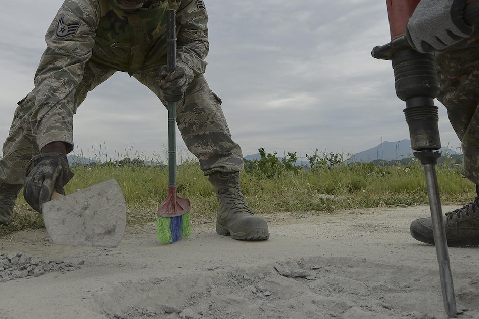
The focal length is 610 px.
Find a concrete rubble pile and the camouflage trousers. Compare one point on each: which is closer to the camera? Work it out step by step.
Concrete rubble pile: pixel (8, 268), depth ~ 151.7 cm
Camouflage trousers: pixel (187, 118), depth ~ 224.9 cm
Comparison: 151.7 < 224.9
Closer: concrete rubble pile
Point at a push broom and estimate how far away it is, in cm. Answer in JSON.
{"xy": [173, 202], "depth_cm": 208.3}
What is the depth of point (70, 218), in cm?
162.3
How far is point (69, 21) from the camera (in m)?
2.063
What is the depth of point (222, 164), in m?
2.196
